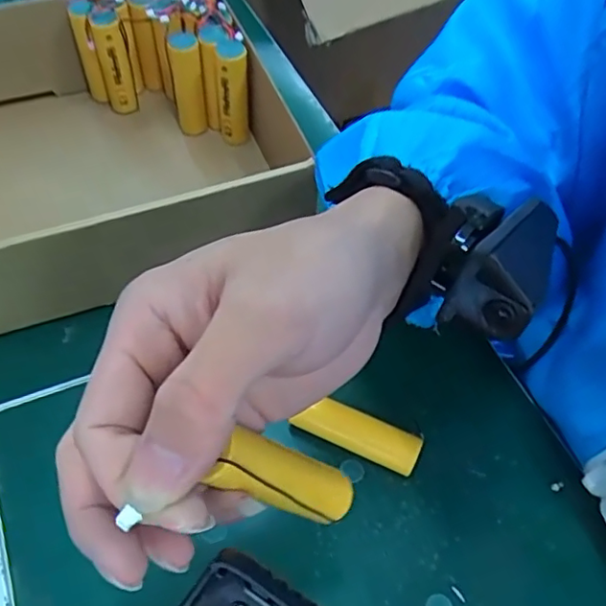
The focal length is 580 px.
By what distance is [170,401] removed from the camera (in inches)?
5.53

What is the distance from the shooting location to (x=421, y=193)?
222mm

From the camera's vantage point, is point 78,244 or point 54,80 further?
point 54,80

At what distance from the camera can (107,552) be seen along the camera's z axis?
5.92 inches

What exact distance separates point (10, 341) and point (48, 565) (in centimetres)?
14.4

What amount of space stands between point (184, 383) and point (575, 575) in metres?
0.248

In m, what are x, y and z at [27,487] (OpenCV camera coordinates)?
(-0.149, 0.100, 0.300)

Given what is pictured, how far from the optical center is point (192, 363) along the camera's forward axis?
0.142 meters

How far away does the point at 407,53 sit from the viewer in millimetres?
796

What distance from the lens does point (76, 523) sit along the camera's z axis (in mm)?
156

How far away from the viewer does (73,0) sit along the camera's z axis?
0.441 m

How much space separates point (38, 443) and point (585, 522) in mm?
298

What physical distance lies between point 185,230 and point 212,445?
21.3 centimetres

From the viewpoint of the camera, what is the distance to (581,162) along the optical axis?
0.289 m

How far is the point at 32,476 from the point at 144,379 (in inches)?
7.63

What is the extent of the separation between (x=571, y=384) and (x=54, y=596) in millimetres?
276

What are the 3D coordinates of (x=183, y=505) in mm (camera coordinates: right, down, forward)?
(-30, 51, 141)

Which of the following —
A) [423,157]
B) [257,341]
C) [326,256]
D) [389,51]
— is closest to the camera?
[257,341]

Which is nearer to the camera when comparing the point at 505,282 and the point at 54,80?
the point at 505,282

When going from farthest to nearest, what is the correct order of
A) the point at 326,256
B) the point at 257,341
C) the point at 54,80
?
1. the point at 54,80
2. the point at 326,256
3. the point at 257,341

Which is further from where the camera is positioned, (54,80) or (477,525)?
(54,80)

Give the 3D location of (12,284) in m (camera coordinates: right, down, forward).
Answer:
(-0.162, -0.010, 0.315)

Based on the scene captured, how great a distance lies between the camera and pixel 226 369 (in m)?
0.141
